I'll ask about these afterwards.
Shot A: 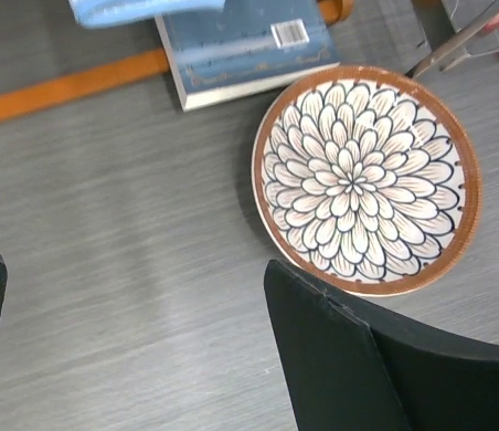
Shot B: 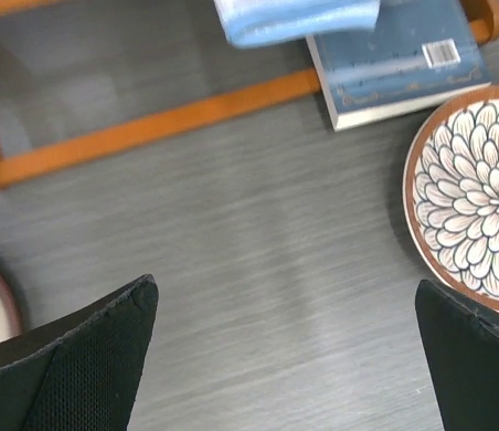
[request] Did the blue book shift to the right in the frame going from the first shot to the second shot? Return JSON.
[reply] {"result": "yes"}
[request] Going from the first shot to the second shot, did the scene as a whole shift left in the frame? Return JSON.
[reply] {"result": "no"}
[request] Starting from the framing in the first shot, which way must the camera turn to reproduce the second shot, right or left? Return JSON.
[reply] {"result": "left"}
